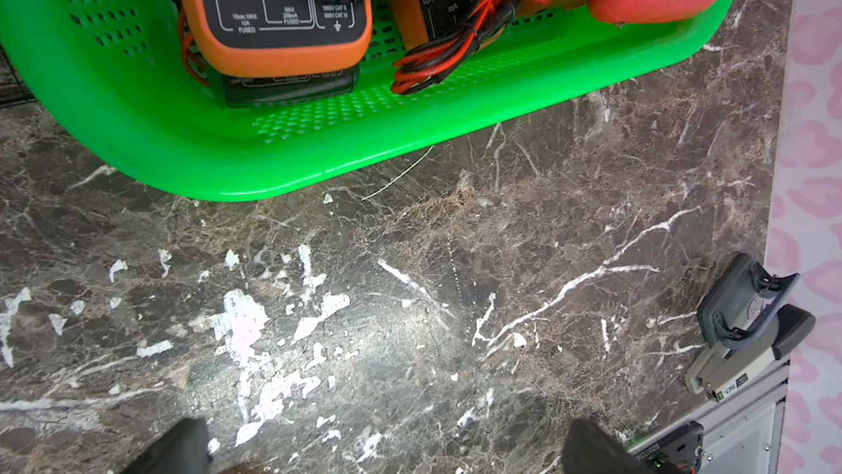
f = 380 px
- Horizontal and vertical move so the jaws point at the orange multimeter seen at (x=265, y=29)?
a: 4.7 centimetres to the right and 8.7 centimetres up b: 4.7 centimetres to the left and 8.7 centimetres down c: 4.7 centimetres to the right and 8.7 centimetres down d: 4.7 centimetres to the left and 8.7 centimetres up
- d
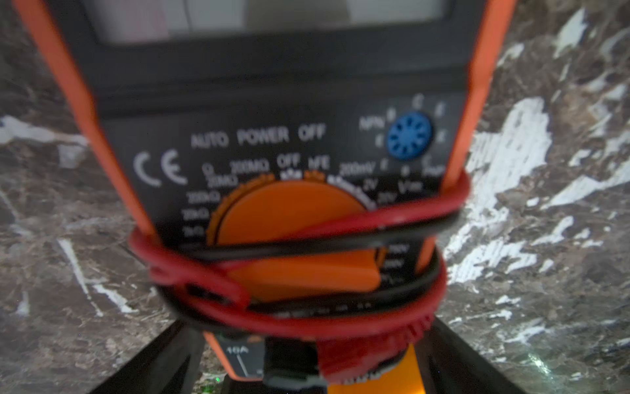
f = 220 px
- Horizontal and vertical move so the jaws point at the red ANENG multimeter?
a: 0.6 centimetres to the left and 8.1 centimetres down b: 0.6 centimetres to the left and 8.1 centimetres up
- b
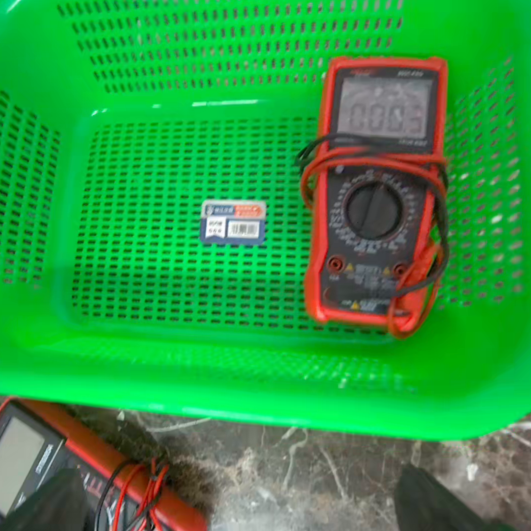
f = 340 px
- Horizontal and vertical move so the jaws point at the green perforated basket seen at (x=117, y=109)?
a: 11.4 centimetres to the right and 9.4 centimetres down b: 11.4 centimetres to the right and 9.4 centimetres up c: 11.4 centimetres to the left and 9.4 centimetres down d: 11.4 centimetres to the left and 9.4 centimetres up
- d
